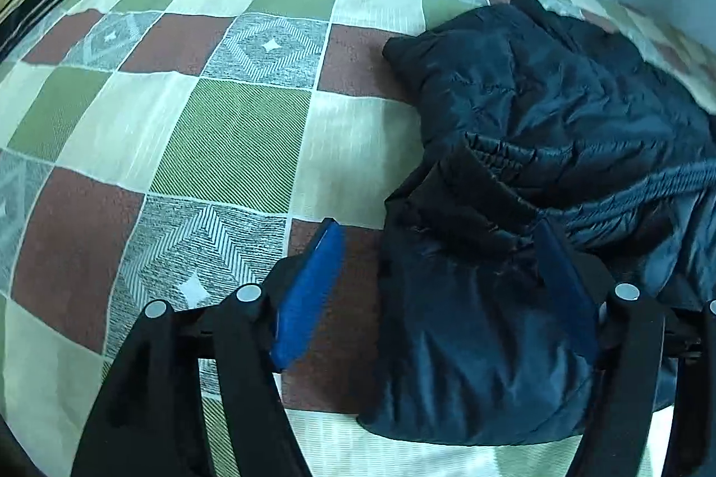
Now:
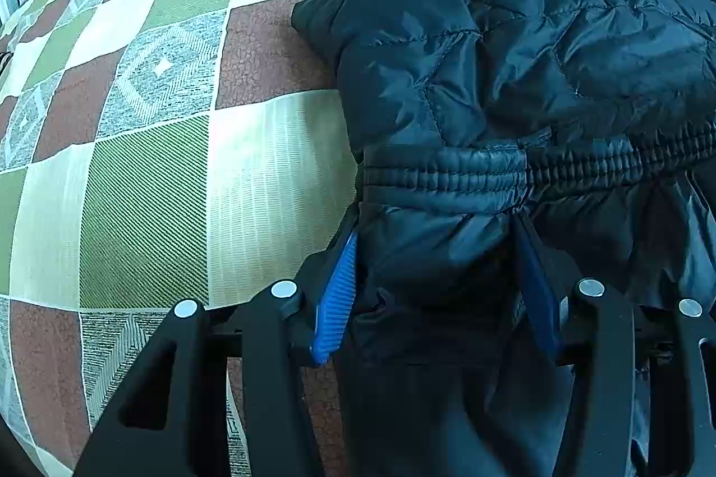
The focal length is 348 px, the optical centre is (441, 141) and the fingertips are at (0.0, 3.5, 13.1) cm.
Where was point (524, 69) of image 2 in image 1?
[540, 121]
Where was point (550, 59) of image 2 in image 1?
[557, 119]
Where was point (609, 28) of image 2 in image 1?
[602, 108]
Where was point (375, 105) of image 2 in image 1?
[445, 113]
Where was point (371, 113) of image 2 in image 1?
[441, 118]
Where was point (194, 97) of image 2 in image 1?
[299, 76]
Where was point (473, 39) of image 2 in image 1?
[511, 94]
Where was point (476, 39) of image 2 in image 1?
[513, 95]
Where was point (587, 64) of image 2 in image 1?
[581, 128]
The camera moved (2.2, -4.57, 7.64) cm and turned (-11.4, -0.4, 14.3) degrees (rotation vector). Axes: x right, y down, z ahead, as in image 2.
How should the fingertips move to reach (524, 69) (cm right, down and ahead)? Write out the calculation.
Match in image 1: (540, 121)
Lens distortion: small
Corrected for the turn = (540, 121) rotated by (11.4, 0.4, -14.3) degrees = (529, 25)
Shift in y = 25 - 69 = -44 px
Pixels from centre = 25 - 141 = -116 px
Depth = (focal length * move down - pixels from centre * move ahead) / shift = (348 * (-4.57) - (-116) * 7.64) / (-44) = (-1590.36 - (-886.24)) / (-44) = -704.12 / (-44) = 16.0 cm
Right of the camera: about 4.0 cm
Down from the camera: about -3.4 cm
From the fingertips = (right, down, depth) - fingertips = (4.0, -3.4, 16.0) - (0.0, 3.5, 13.1) = (4.0, -6.9, 2.9) cm
Is that point where the fingertips would close? no
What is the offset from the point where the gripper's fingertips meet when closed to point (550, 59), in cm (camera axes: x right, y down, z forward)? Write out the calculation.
Match in image 1: (557, 119)
Lens distortion: small
Corrected for the turn = (557, 119) rotated by (11.4, 0.4, -14.3) degrees = (546, 18)
Shift in y = 18 - 59 = -41 px
Pixels from centre = 18 - 141 = -123 px
Depth = (focal length * move down - pixels from centre * move ahead) / shift = (348 * (-4.57) - (-123) * 7.64) / (-41) = (-1590.36 - (-939.72)) / (-41) = -650.64 / (-41) = 15.9 cm
Right of the camera: about 5.2 cm
Down from the camera: about -4.0 cm
From the fingertips = (right, down, depth) - fingertips = (5.2, -4.0, 15.9) - (0.0, 3.5, 13.1) = (5.2, -7.5, 2.8) cm
Is that point where the fingertips would close? no
